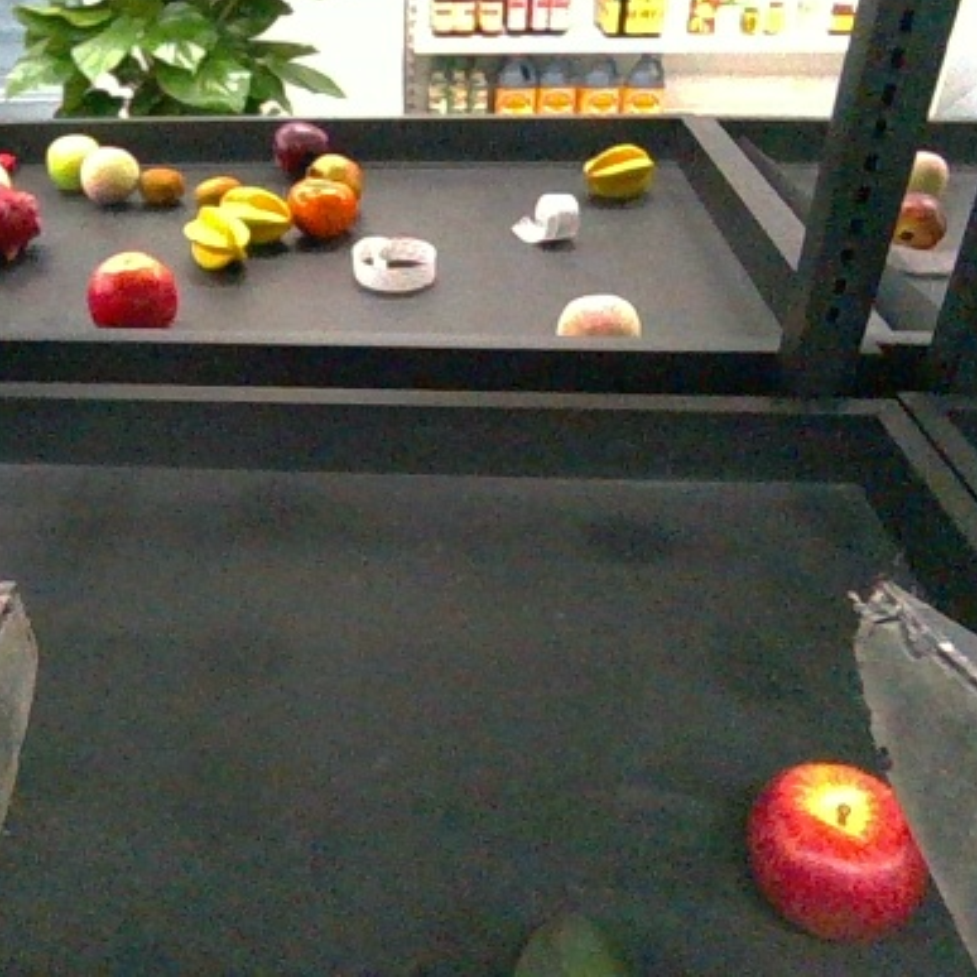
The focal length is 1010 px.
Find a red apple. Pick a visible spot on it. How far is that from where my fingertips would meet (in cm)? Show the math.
Where the fingertips would meet: pixel (420, 609), depth ≈ 10.0 cm
Red apple: pixel (130, 284), depth ≈ 106.0 cm
Ahead = object depth - fingertip depth = 106.0 - 10.0 = 96.0 cm
Right of the fingertips ≈ -23.1 cm
Down from the fingertips ≈ -12.8 cm
Straight-line distance = √(ahead² + right² + down²) = √(96.0² + (-23.1)² + (-12.8)²) = 99.6 cm
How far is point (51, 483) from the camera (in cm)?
85.2
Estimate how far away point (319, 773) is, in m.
0.600
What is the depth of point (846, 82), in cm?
73.8
